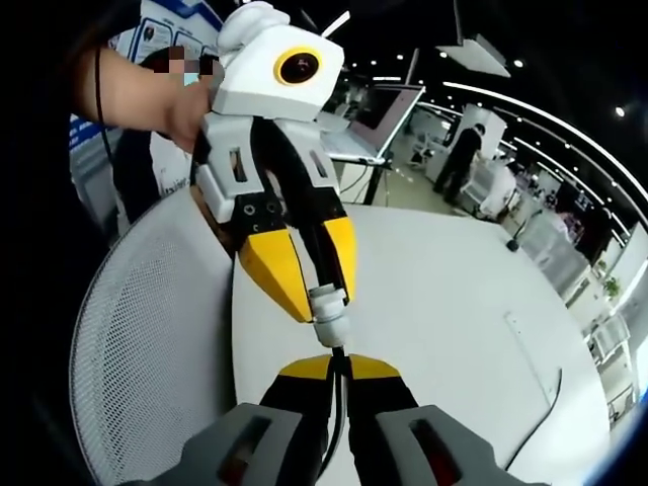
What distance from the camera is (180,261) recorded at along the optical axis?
235mm

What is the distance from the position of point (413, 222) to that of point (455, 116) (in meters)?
5.664

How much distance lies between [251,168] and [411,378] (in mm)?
321

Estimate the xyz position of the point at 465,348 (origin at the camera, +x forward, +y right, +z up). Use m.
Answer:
(0.311, 0.244, -0.178)

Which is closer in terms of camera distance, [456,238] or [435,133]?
[456,238]

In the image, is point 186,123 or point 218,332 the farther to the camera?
point 218,332

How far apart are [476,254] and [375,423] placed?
0.696 metres

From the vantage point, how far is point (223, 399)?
19.7cm

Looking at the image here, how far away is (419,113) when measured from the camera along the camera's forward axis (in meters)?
4.216

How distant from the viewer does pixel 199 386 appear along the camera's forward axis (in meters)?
0.186

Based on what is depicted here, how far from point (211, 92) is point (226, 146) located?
0.049m

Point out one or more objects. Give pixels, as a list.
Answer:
- cable [339,356]

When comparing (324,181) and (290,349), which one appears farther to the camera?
(290,349)

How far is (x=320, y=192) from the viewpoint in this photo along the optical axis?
12.7 cm

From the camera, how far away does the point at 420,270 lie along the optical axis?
452mm

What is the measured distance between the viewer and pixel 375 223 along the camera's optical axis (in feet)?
1.842

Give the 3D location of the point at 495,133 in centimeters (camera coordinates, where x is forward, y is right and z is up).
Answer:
(350.2, 398.9, 290.6)

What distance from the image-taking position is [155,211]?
0.655ft
